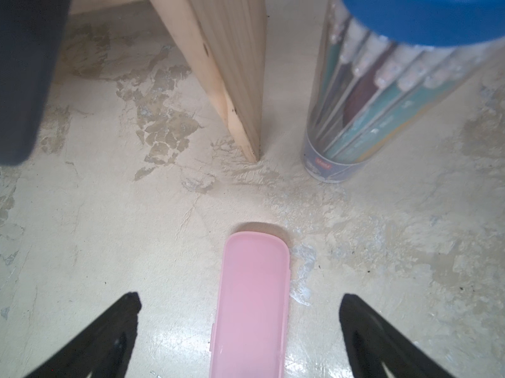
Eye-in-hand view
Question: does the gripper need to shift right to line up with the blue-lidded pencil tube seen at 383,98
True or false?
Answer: true

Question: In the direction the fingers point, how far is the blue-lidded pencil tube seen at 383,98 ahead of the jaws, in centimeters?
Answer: Something like 3.6cm.

